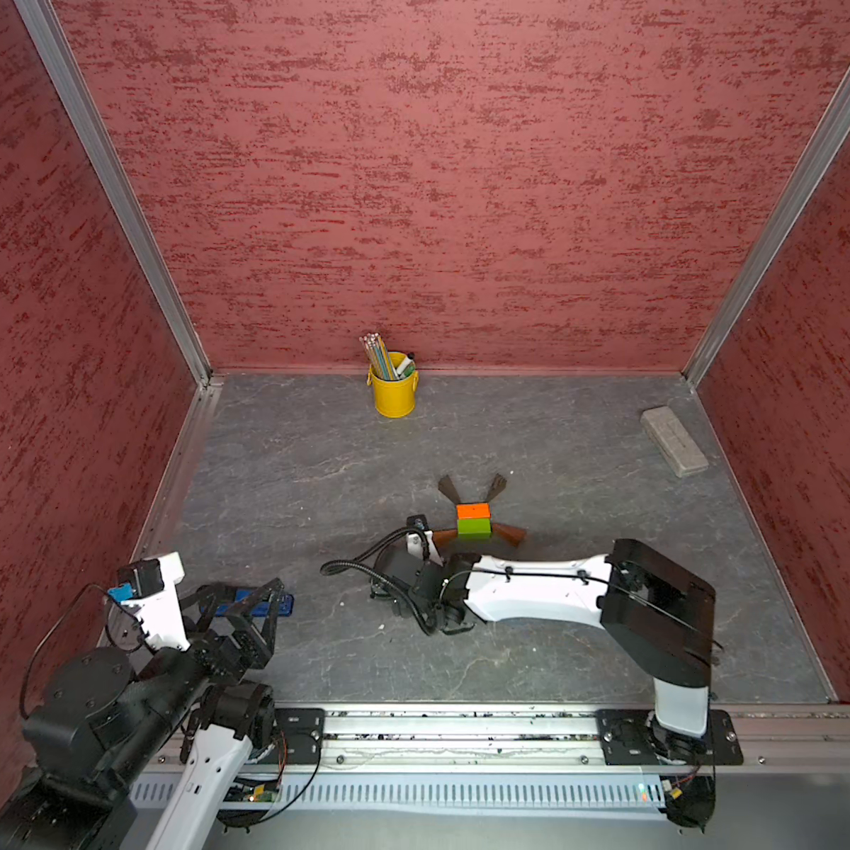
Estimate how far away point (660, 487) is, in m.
1.039
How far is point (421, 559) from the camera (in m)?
0.782
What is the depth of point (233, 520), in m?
0.984
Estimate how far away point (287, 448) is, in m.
1.095
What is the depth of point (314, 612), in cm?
87.3
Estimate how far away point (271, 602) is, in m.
0.539
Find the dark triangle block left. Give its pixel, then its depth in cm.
(446, 484), 101.3 cm
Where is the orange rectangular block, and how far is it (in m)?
(465, 511), 0.970 m
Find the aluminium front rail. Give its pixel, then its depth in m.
(355, 738), 0.765 m
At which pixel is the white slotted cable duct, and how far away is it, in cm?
(637, 790), 71.8 cm
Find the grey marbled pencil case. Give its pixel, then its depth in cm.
(668, 433), 108.6 cm
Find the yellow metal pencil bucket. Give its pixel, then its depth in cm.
(394, 399), 111.9 cm
